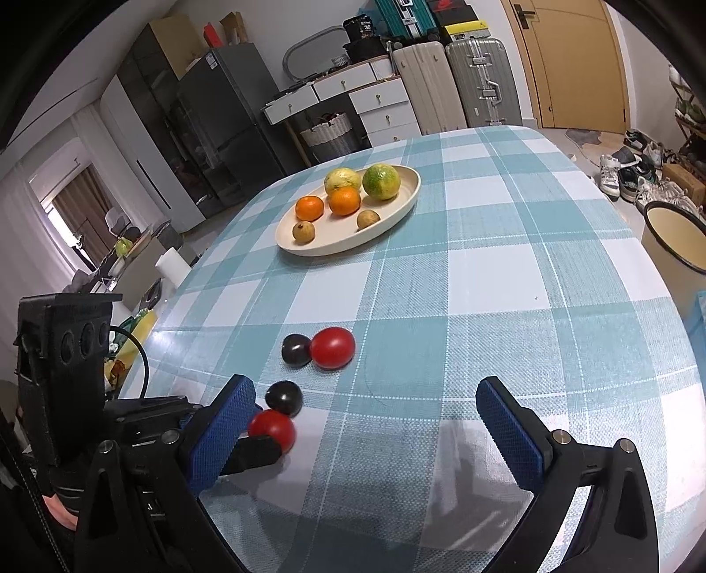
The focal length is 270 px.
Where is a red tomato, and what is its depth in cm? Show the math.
Position in the image: (332, 349)
Endpoints: (309, 348), (354, 348)
Apparent size = 354 - 309 = 45 px
Physical size: about 3.1 cm
Distance = focal length * physical size / apparent size = 270 * 3.1 / 45 = 18.6 cm
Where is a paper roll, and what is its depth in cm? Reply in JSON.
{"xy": [172, 267], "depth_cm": 57.7}
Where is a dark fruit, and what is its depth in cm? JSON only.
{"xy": [283, 396], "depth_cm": 16.8}
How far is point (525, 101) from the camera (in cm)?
131.0
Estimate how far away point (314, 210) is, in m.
0.35
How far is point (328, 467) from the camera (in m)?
0.14
